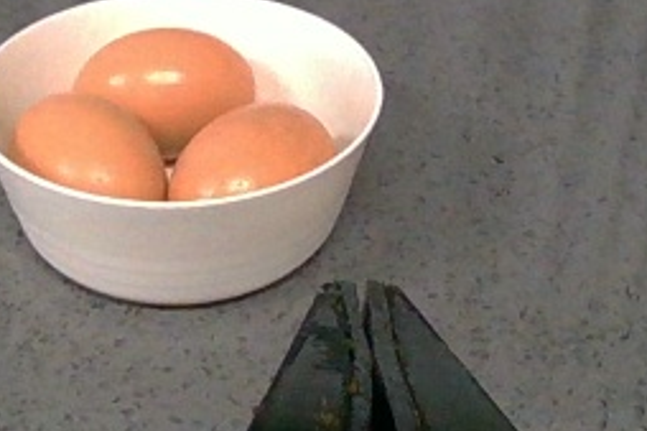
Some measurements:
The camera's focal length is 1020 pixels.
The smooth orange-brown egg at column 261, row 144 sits 11in from the camera.
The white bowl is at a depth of 10in.
